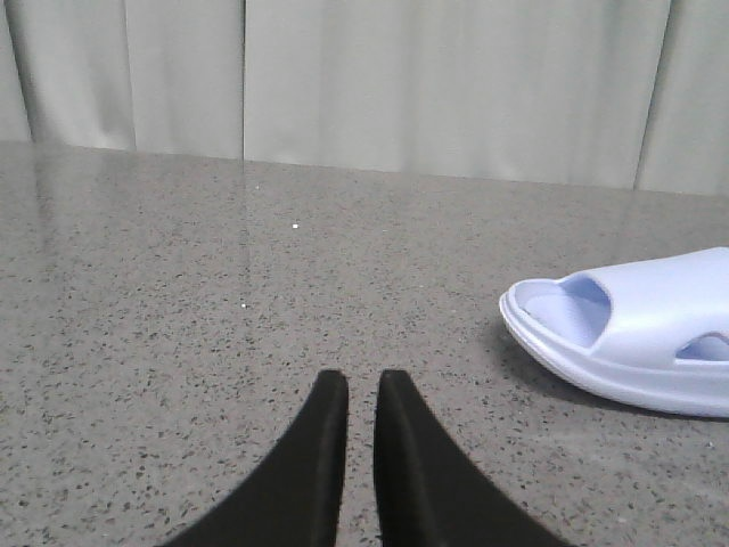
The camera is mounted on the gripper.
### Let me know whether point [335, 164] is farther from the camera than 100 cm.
No

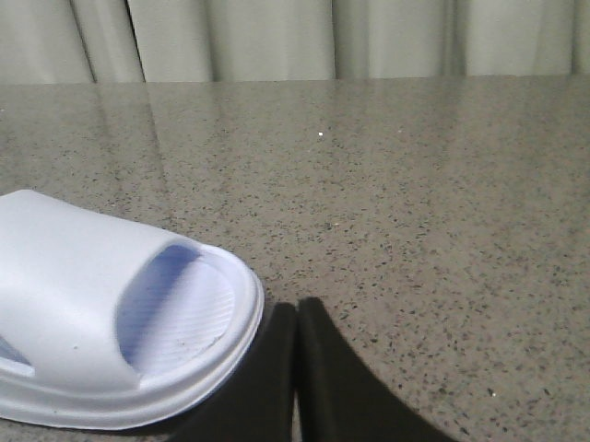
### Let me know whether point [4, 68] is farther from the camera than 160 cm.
No

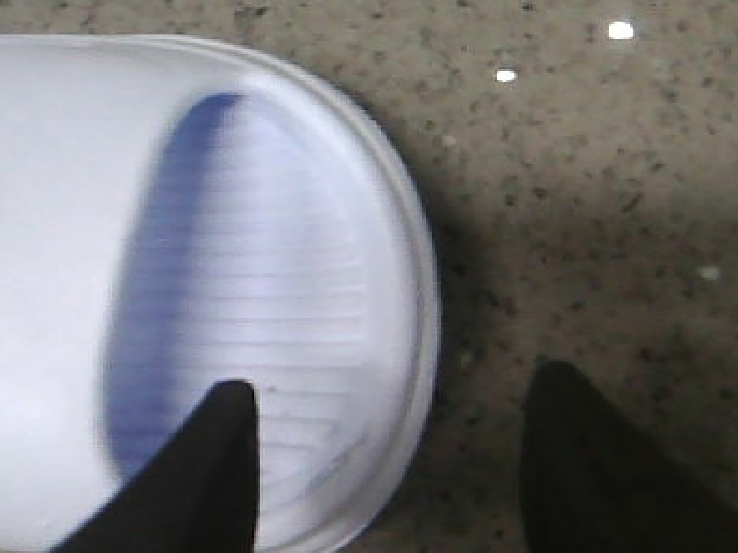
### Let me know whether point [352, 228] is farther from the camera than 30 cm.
No

